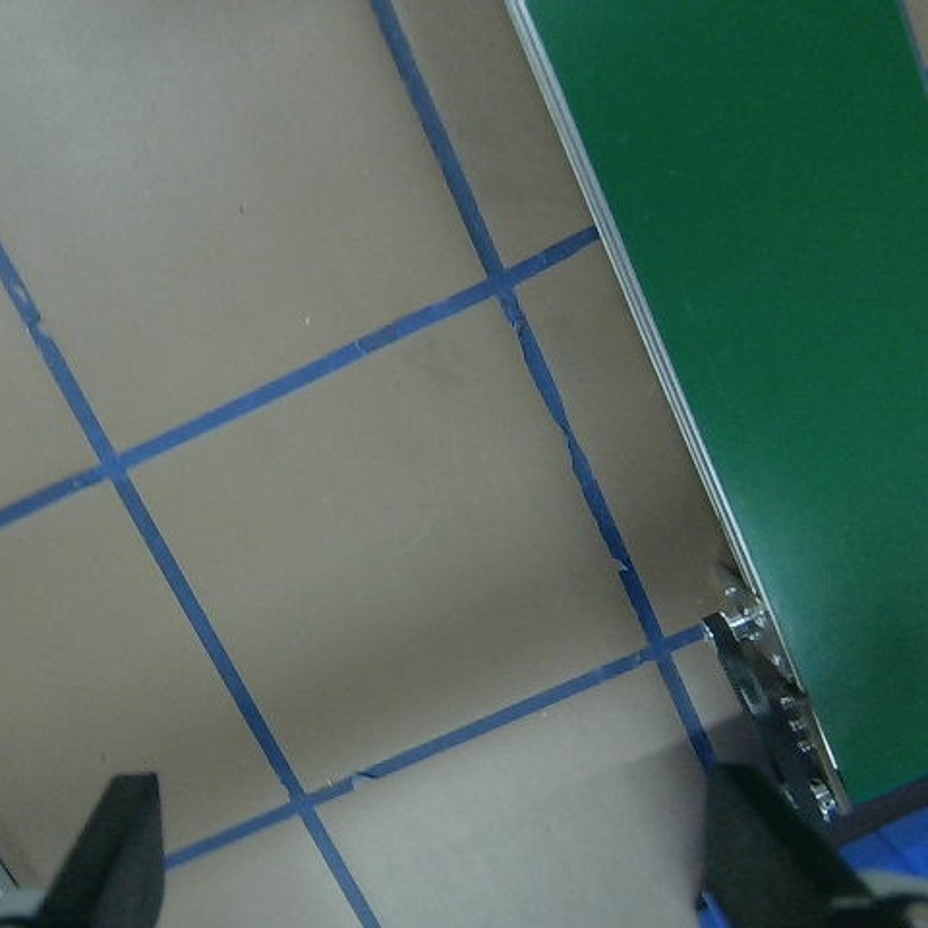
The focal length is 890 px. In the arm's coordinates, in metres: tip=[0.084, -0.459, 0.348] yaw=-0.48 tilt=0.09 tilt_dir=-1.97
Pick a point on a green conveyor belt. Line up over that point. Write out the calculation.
Green conveyor belt: pixel (758, 140)
Going straight down, the gripper lands at: (379, 454)
Gap right in the image: about 0.170 m
Gap up in the image: about 0.154 m
Image right, in the arm's axes = (cos(yaw), sin(yaw)) = (cos(-0.48), sin(-0.48)) = (0.887, -0.462)
Image up, in the arm's axes = (-sin(yaw), cos(yaw)) = (0.462, 0.887)
Move = gap right * image right + gap up * image up = 0.170 * (0.887, -0.462) + 0.154 * (0.462, 0.887) = (0.222, 0.058) m
Goal = tip + move = (0.084, -0.459) + (0.222, 0.058) = (0.306, -0.401) m
Length of the move = sqrt(0.222^2 + 0.058^2) = 0.229 m
Lined up to begin with (within 0.02 m)? 0.229 >= 0.02, so no
